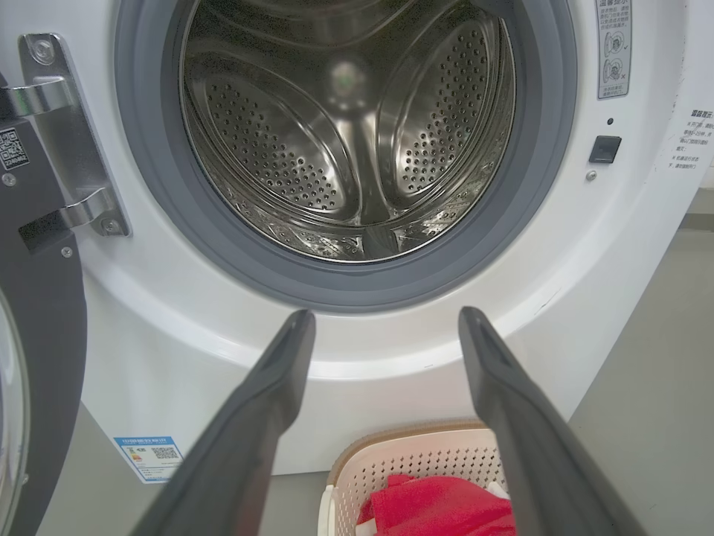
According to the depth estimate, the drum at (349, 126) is 61.7 cm from the camera.
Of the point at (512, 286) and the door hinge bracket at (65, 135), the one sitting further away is the point at (512, 286).
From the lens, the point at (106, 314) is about 33.6 cm away.
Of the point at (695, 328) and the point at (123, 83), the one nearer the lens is the point at (123, 83).
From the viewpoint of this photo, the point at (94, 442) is 57.9 cm away.
